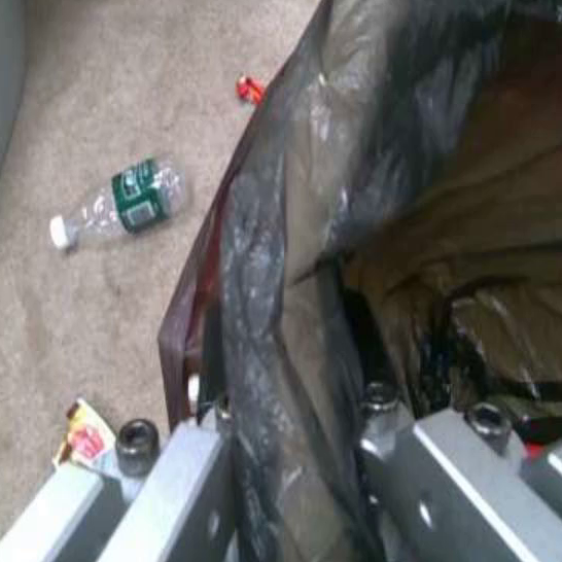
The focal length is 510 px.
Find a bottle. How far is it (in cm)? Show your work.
Position in the image: (147, 195)
Opposite edges: (53, 241), (182, 176)
Size in the image = √((182 − 53)² + (241 − 176)²) = 144 px
Real size ≈ 19.0 cm
Depth = focal length × real size ÷ size in the image = 510 × 19.0 ÷ 144 = 67.3 cm
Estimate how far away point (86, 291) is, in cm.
68.9
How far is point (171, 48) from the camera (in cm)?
88.9
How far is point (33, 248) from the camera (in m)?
0.741
